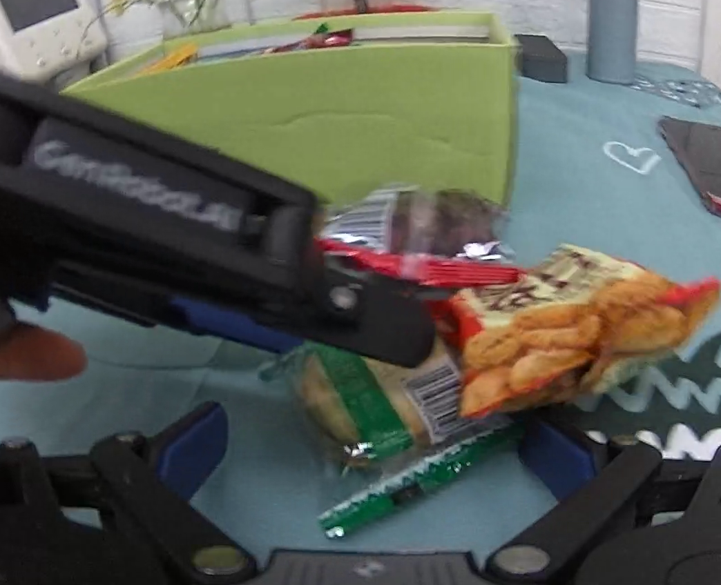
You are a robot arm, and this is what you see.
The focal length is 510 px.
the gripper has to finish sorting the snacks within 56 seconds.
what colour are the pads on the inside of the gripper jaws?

the pads on the jaws are dark blue.

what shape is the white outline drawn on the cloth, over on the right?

a heart

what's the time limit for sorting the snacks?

the limit is 56 seconds.

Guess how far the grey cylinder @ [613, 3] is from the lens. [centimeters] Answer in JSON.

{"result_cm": 43.8}

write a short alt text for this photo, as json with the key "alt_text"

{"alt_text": "a black robot gripper over a small pile of packaged snacks, with an open box behind them"}

